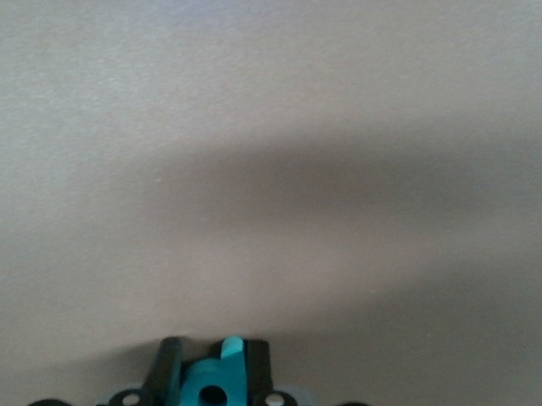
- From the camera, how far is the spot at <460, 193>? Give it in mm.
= 151
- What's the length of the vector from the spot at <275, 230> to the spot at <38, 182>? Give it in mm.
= 82
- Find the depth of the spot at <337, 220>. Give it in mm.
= 151
